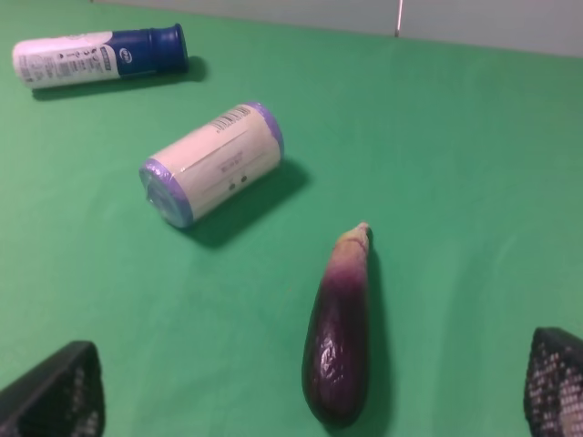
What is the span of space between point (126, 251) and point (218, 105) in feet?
0.643

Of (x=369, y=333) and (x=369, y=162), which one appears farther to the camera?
(x=369, y=162)

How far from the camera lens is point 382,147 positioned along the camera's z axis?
519 millimetres

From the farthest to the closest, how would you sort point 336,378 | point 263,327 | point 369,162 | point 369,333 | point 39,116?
1. point 39,116
2. point 369,162
3. point 263,327
4. point 369,333
5. point 336,378

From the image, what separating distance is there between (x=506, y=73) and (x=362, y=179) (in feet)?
0.739

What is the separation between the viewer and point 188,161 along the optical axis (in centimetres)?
42.7

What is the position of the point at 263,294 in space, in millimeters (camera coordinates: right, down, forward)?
(-22, 56, 414)

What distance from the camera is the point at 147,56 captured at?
576 mm

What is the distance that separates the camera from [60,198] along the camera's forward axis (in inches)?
19.07

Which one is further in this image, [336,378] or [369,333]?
[369,333]

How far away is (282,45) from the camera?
0.636 m

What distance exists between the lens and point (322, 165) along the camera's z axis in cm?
50.5

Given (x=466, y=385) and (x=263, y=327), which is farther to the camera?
(x=263, y=327)

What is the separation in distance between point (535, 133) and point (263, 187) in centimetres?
26.1

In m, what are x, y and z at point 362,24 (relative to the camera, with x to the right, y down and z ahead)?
(0.078, -0.225, 0.640)

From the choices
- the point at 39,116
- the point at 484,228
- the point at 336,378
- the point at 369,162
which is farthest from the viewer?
the point at 39,116

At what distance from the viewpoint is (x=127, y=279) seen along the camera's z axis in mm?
426

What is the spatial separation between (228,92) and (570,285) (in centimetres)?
36.7

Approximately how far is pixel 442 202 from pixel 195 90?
28.2cm

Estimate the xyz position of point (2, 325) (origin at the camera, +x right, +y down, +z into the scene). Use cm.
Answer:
(-20.9, 7.6, 40.3)

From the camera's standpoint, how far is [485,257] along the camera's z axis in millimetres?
433

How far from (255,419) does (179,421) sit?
0.048m

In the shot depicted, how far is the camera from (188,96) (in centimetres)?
57.7
